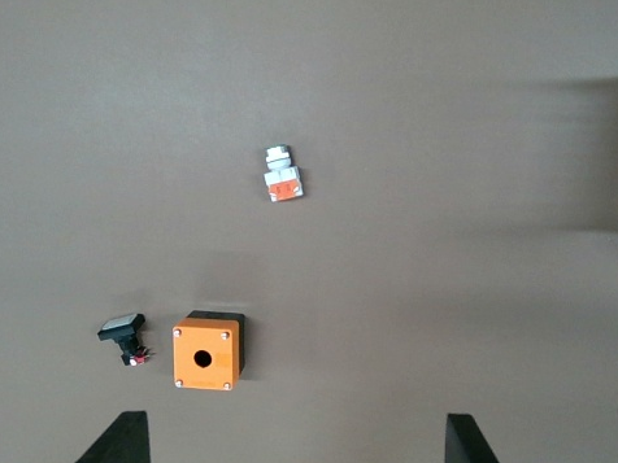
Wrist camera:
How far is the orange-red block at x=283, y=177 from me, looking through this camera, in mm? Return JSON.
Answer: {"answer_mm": 587}
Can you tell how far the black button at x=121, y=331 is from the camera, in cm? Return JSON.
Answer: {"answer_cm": 63.4}
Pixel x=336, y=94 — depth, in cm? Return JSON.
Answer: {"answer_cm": 59.3}
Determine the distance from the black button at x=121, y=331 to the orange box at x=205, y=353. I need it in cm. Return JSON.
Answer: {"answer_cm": 11.5}
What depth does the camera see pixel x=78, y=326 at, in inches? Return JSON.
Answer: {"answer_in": 26.5}
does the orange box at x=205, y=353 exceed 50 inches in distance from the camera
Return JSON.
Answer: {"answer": false}
